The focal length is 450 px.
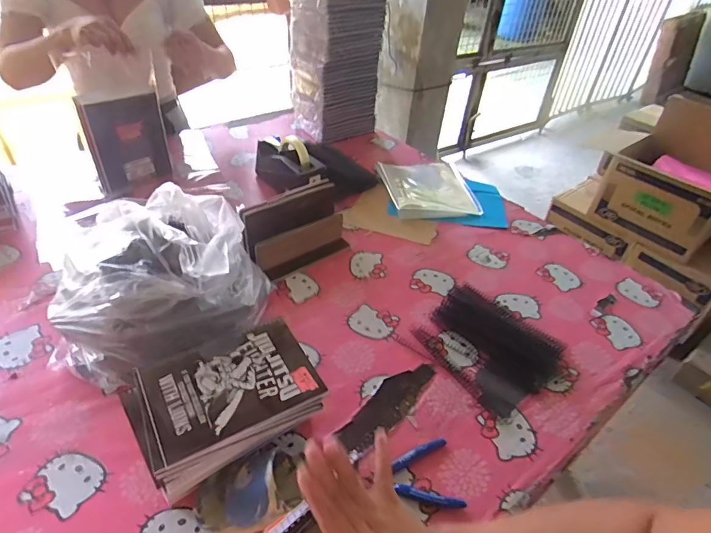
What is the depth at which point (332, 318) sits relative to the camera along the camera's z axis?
77.6cm

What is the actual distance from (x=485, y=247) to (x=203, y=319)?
0.593m

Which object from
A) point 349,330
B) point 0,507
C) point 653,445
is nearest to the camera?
point 0,507

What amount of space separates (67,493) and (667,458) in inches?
67.61

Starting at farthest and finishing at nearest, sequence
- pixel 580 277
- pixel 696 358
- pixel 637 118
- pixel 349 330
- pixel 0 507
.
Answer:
pixel 637 118 → pixel 696 358 → pixel 580 277 → pixel 349 330 → pixel 0 507

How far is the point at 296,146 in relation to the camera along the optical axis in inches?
39.74

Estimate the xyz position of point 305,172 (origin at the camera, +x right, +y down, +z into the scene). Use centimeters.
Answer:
(-11.0, -20.5, 97.8)

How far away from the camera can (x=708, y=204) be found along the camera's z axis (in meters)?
1.542

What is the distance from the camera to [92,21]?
2.810ft

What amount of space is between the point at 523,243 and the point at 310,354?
55.5cm

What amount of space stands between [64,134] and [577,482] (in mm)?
2128

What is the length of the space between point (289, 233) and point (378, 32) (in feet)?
2.183

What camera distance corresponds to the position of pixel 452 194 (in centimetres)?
111.5

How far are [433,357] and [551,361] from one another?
0.187 meters

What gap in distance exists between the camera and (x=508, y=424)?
635mm

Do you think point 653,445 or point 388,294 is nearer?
point 388,294

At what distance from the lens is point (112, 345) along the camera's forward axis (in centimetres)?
61.5

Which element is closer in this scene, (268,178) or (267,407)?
(267,407)

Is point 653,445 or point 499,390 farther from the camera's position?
point 653,445

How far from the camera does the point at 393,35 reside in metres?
2.148

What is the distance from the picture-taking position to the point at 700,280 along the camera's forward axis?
1667mm

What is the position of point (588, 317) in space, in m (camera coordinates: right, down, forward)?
(0.430, 0.094, 0.823)

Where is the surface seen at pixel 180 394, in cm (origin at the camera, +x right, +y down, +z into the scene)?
(-21.2, 15.5, 54.3)
